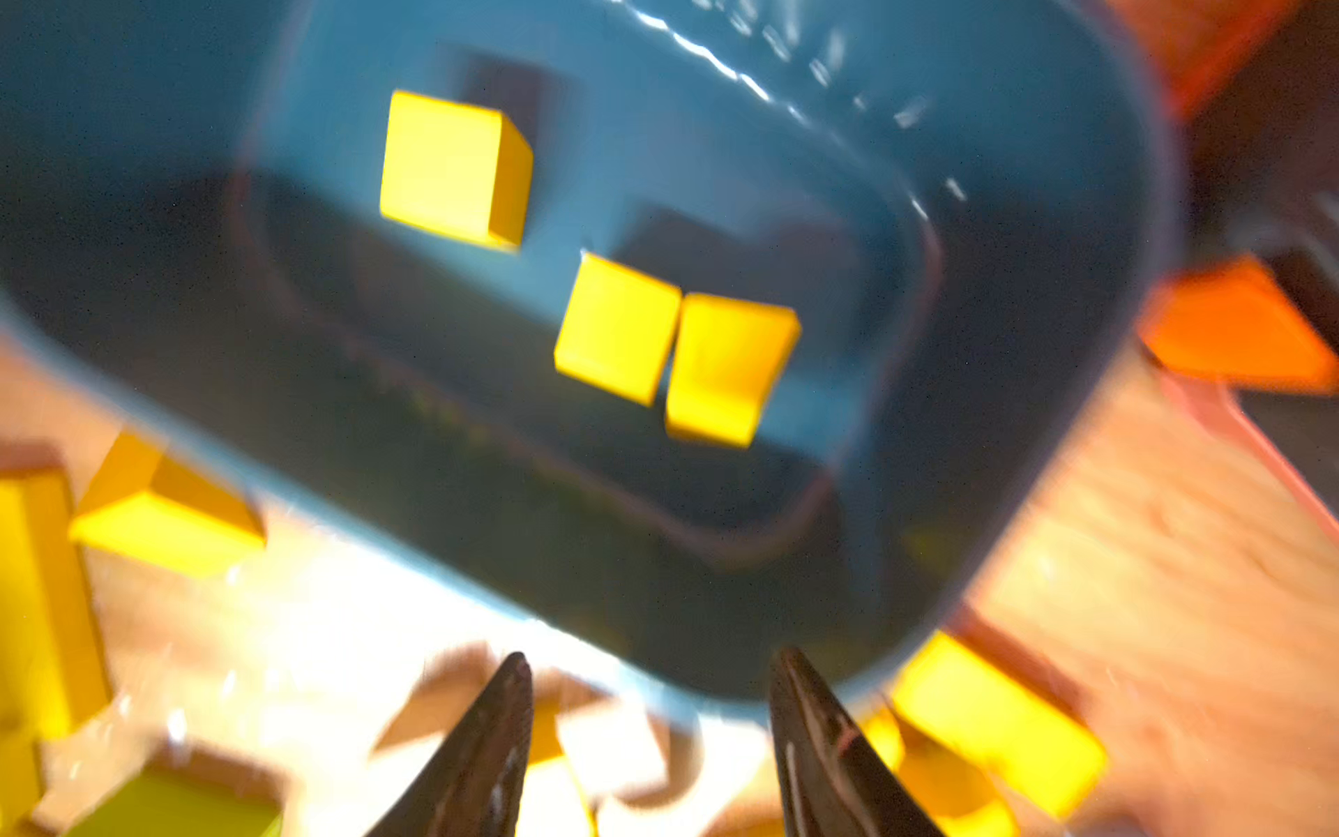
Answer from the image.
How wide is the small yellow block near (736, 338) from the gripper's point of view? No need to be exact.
Approximately 3 centimetres.

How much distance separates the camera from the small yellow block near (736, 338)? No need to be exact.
Approximately 13 centimetres.

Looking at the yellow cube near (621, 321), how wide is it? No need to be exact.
Approximately 3 centimetres.

